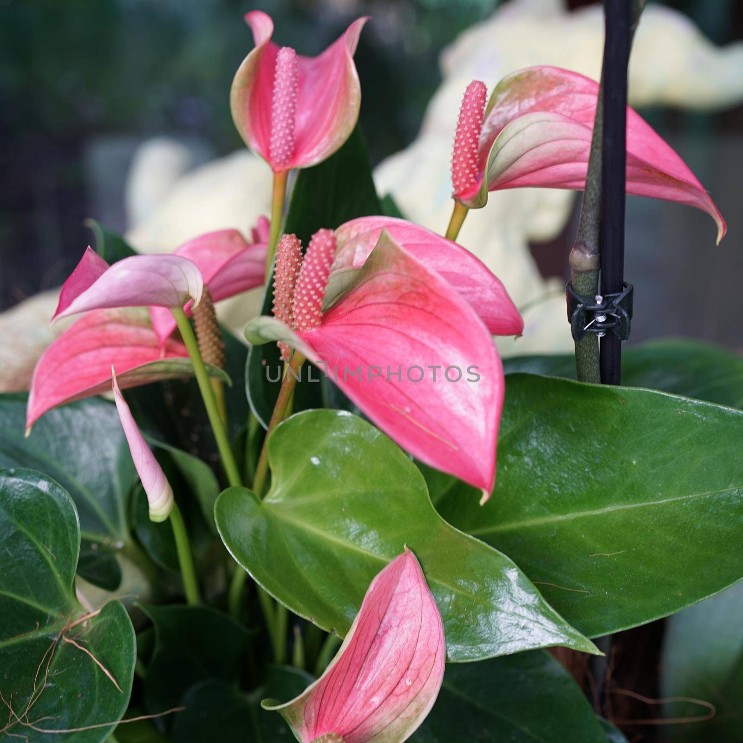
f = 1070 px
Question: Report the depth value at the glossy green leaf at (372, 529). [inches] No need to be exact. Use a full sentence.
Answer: The glossy green leaf at (372, 529) sits 13 inches from the camera.

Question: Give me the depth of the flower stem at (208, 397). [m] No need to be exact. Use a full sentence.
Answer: The flower stem at (208, 397) appears at a camera distance of 0.34 metres.

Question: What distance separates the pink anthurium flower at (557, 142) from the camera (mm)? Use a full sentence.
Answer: The pink anthurium flower at (557, 142) appears at a camera distance of 319 millimetres.

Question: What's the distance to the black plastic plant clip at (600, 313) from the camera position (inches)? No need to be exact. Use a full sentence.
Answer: The black plastic plant clip at (600, 313) sits 12 inches from the camera.

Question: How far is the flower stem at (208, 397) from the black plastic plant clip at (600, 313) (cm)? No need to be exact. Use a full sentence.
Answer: Taking depth into account, the flower stem at (208, 397) and the black plastic plant clip at (600, 313) are 13 centimetres apart.

